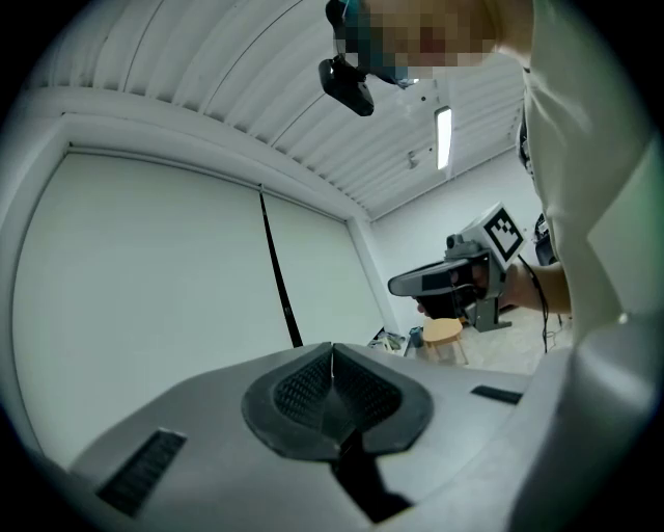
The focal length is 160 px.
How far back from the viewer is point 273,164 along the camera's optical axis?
4.619 ft

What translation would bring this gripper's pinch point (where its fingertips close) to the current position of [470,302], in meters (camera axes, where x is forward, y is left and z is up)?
(0.053, -0.174, 0.005)

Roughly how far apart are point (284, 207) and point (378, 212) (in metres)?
2.415

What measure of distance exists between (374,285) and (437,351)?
146.3cm

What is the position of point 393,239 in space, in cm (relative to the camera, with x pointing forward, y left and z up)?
(331.7, -137.4, 58.8)

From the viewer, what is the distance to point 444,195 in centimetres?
270.2

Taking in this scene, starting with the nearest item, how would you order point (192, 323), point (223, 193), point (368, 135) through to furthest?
point (192, 323)
point (223, 193)
point (368, 135)

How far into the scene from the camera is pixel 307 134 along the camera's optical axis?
4.699ft

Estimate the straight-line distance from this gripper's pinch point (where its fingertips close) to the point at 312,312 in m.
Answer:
1.394

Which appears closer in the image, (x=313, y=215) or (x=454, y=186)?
(x=313, y=215)

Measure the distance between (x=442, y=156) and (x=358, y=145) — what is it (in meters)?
1.271

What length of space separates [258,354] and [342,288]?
131.3 centimetres

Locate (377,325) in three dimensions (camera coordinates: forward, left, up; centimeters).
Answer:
(240.6, -73.8, -97.3)

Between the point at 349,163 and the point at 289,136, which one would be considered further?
the point at 349,163

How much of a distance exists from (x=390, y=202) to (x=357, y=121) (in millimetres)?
2143

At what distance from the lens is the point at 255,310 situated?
1.013m

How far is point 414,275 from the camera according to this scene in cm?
17.7

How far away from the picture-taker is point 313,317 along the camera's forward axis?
4.676ft

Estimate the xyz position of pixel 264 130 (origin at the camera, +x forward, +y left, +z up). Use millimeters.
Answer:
(1213, 680, 1365)

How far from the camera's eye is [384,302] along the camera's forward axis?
8.540ft

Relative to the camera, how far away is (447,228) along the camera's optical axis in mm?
2701

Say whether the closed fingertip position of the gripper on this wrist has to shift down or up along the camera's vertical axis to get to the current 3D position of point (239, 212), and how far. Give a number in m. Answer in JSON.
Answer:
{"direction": "up", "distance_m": 0.502}

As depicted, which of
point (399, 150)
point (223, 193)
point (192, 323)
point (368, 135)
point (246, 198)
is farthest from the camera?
point (399, 150)

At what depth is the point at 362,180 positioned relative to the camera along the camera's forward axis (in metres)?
2.464

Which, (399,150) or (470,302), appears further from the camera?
(399,150)

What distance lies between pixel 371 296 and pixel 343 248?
0.963 m

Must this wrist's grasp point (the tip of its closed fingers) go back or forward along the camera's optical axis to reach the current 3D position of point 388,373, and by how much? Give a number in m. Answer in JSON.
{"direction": "back", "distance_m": 0.050}
